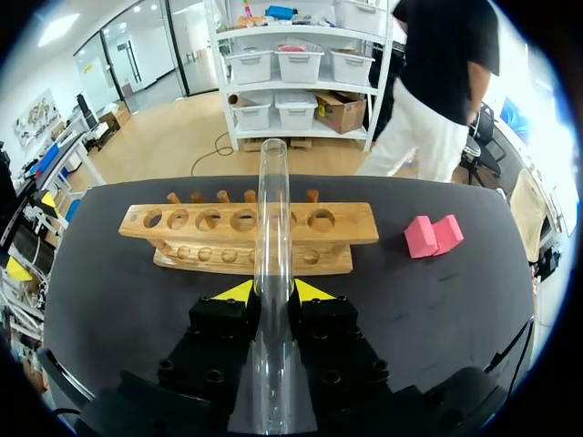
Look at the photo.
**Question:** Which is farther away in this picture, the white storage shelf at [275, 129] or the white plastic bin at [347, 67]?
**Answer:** the white storage shelf

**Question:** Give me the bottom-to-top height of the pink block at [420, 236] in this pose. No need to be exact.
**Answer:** approximately 39 mm

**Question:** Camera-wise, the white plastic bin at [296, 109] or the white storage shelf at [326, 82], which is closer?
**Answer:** the white storage shelf

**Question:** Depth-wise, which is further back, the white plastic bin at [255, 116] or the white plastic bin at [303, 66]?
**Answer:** the white plastic bin at [255, 116]

